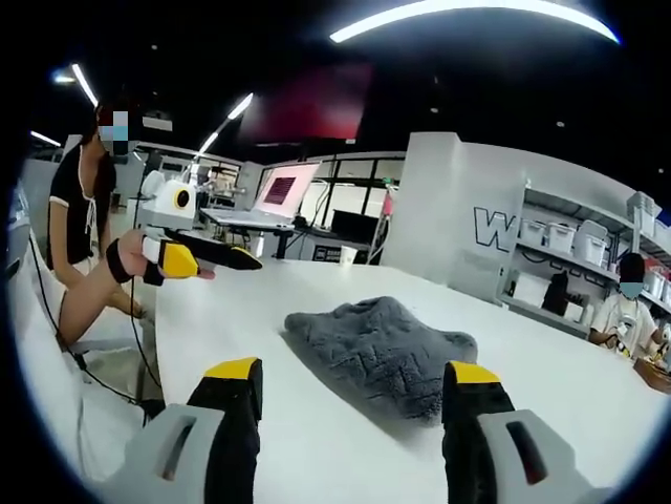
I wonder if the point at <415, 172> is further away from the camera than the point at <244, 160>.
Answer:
No
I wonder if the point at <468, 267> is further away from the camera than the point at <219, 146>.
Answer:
No
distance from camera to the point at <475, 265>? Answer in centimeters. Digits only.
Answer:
227
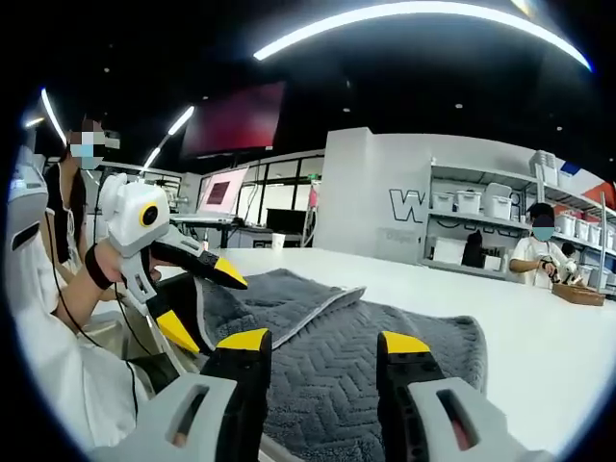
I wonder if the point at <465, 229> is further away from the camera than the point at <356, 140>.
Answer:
No
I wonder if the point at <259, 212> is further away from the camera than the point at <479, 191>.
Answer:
Yes
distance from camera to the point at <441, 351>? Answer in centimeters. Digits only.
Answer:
20
